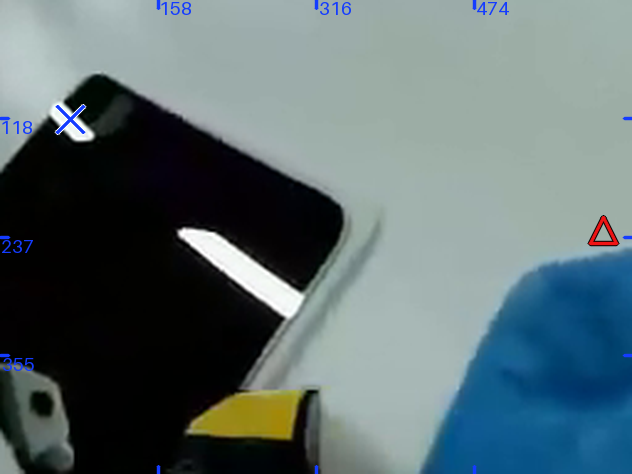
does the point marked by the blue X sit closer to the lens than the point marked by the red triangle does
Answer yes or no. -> no
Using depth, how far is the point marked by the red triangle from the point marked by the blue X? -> approximately 277 mm
